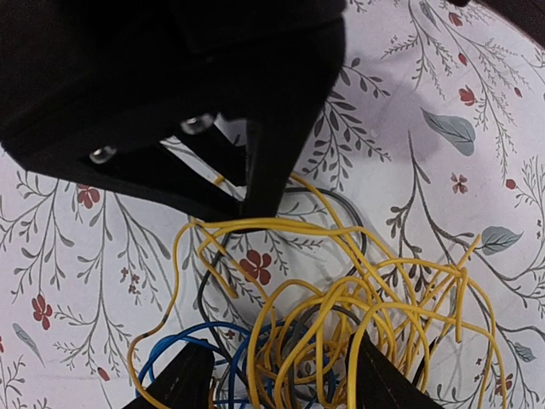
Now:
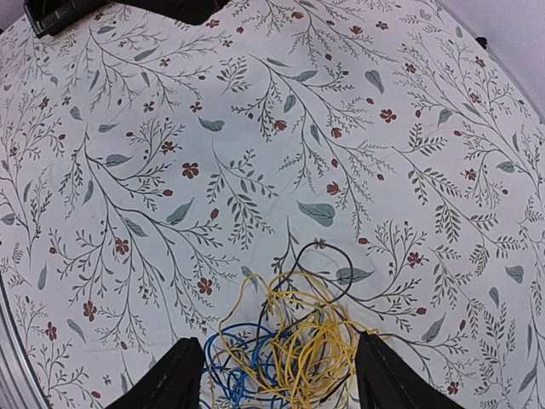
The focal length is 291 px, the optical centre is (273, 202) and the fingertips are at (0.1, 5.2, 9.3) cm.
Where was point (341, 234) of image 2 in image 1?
[485, 171]
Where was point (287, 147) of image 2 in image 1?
[392, 24]
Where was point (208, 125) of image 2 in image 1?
out of view
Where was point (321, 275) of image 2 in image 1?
[463, 239]
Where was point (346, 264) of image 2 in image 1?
[493, 221]
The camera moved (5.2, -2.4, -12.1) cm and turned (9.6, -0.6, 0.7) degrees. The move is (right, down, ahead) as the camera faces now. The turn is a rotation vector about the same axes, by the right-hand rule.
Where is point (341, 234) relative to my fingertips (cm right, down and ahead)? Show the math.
Same point in image 1: (485, 171)
Lens distortion: too large to triangulate
Estimated depth ≈ 24.1 cm
Right of the camera = (x - centre x) · depth / focal length = (341 - 273) · 24.1 / 291 = 5.6 cm
Down from the camera = (y - centre y) · depth / focal length = (234 - 202) · 24.1 / 291 = 2.7 cm
Offset = (right, down, depth) - fingertips = (5.6, 2.7, 24.1) - (0.1, 5.2, 9.3) = (5.5, -2.5, 14.8) cm
Between the fingers? no
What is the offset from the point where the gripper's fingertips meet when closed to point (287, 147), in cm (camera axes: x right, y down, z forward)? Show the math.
Same point in image 1: (392, 24)
Lens distortion: too large to triangulate
Estimated depth ≈ 26.2 cm
Right of the camera = (x - centre x) · depth / focal length = (287 - 273) · 26.2 / 291 = 1.3 cm
Down from the camera = (y - centre y) · depth / focal length = (147 - 202) · 26.2 / 291 = -5.0 cm
Offset = (right, down, depth) - fingertips = (1.3, -5.0, 26.2) - (0.1, 5.2, 9.3) = (1.2, -10.2, 16.9) cm
Between the fingers? no
